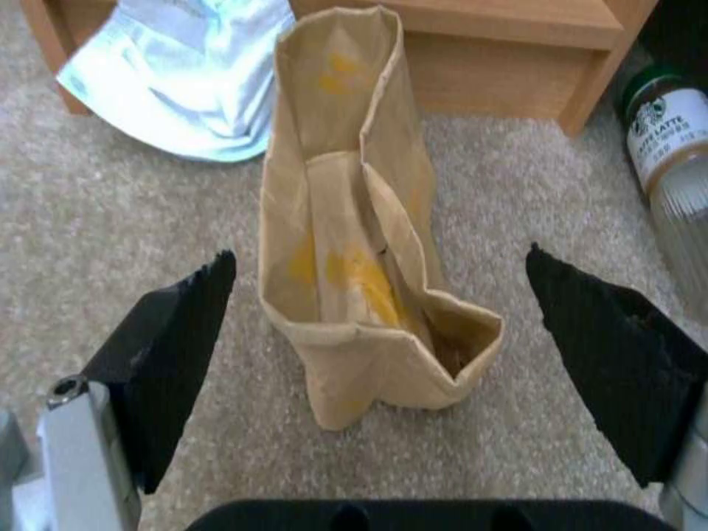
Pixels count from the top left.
Give me the depth of the brown paper bag at (361, 243).
1. 8in
2. 17in
Answer: 1
Give me the depth of pixel (89, 240).
1. 8in
2. 4in
Answer: 1
Give me the depth of pixel (625, 198).
1. 11in
2. 20in
Answer: 1
Give me the depth of pixel (310, 99).
1. 5in
2. 9in
Answer: 2
Give me the depth of pixel (237, 346).
1. 4in
2. 13in
3. 8in
Answer: 3
Give me the depth of pixel (571, 301).
1. 8in
2. 4in
3. 2in
4. 16in
Answer: 2
Which is closer to where the photo was taken from, pixel (497, 254) or pixel (149, 258)?
1. pixel (497, 254)
2. pixel (149, 258)
Answer: 2
